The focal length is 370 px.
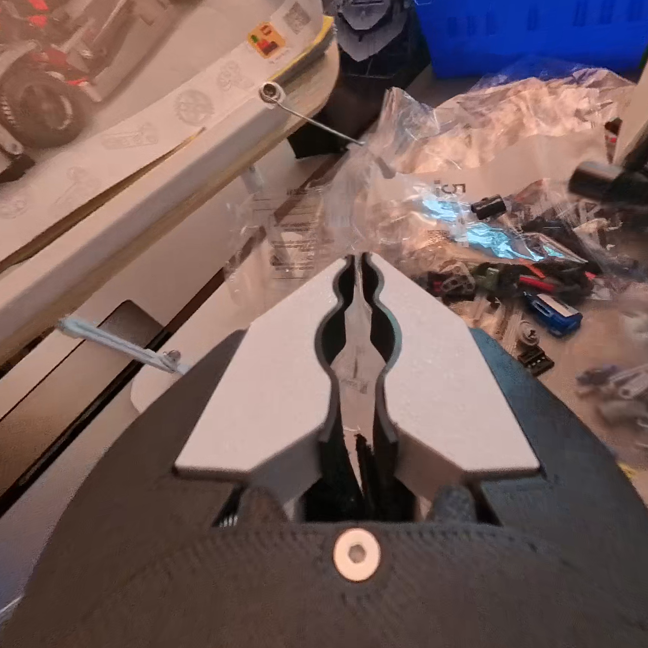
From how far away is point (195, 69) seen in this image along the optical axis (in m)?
0.20

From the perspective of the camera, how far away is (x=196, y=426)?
75mm

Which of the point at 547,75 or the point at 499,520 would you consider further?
the point at 547,75

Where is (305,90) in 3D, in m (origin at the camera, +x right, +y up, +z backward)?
(-0.010, 0.147, -0.224)

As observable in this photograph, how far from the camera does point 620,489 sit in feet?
0.19

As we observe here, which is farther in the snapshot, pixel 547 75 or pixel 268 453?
pixel 547 75

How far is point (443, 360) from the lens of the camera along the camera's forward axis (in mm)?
84

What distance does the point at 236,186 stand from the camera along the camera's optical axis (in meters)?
0.52

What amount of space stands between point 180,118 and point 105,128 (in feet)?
0.12

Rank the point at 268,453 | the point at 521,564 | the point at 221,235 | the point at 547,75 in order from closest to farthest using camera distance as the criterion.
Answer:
the point at 521,564
the point at 268,453
the point at 547,75
the point at 221,235

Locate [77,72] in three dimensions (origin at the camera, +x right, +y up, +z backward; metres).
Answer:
(-0.120, 0.125, -0.187)

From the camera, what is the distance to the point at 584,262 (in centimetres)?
23.8

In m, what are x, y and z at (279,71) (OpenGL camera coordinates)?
(-0.025, 0.146, -0.207)

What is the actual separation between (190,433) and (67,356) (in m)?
0.46

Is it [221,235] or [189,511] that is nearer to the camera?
[189,511]

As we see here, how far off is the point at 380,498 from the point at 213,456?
19.0 cm

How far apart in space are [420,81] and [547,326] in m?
0.43

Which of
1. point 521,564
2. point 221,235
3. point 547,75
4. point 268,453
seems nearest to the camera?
point 521,564

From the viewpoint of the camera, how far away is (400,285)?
110 mm

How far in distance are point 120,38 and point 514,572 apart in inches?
10.42

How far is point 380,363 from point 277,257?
0.485 feet

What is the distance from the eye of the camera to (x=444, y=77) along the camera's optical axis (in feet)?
1.55

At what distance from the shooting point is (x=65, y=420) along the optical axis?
0.39m
